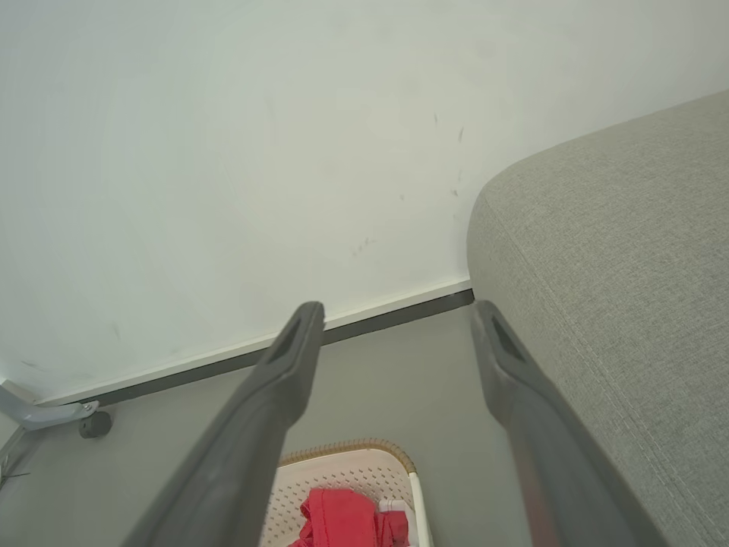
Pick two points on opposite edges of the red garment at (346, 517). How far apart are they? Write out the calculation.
Actual span ≈ 13.0 cm
Edges: (305, 517), (405, 517)
Apparent span = 405 - 305 = 100 px
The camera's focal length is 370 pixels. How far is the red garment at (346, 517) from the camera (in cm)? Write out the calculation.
Depth = focal length · actual span / apparent span = 370 · 13.0 / 100 = 48.1 cm
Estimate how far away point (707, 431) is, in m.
0.181
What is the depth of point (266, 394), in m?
0.082
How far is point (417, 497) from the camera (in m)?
0.369
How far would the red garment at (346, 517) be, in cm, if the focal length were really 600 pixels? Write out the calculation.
Depth = focal length · actual span / apparent span = 600 · 13.0 / 100 = 78.0 cm
